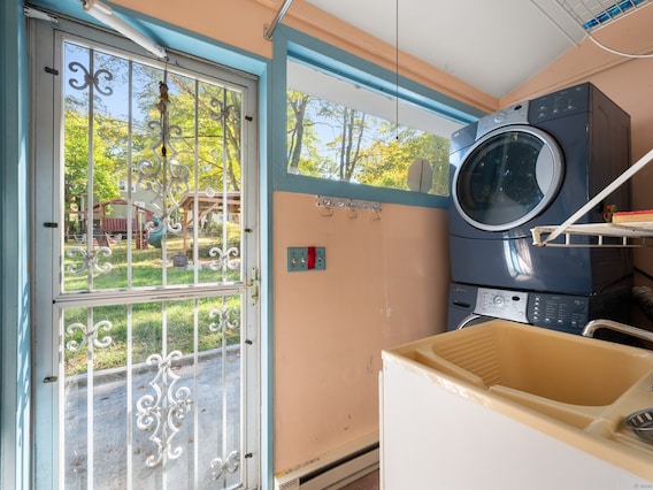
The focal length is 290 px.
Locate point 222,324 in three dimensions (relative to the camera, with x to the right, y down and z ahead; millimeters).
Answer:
(-462, 355, 1268)

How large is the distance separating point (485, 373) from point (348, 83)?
1553 mm

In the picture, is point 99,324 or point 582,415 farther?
point 99,324

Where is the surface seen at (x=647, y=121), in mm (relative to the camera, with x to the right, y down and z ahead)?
(1726, -664, 1531)

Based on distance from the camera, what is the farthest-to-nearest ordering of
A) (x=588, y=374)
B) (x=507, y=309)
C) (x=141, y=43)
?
(x=507, y=309), (x=141, y=43), (x=588, y=374)

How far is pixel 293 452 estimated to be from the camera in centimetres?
131

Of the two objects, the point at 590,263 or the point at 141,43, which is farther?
the point at 590,263

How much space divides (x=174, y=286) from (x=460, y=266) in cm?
149

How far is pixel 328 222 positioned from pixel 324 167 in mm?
330

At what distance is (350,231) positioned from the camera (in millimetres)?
1487

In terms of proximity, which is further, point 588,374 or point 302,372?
point 302,372

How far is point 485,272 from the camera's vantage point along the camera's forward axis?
1.54 m

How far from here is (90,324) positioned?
3.38 feet

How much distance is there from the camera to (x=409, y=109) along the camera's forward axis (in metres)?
1.88

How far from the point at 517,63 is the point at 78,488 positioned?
9.95 feet

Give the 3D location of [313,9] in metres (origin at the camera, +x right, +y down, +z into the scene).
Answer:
(-0.06, -1.13, 1.37)

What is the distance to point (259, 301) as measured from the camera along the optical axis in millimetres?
1313

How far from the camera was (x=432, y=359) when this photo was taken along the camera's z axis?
2.40 ft

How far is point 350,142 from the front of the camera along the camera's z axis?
166cm

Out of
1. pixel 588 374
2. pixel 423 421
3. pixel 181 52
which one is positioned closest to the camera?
pixel 423 421

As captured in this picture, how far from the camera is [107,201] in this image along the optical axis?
106cm

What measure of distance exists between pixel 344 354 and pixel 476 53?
1.92m

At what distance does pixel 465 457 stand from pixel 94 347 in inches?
47.9
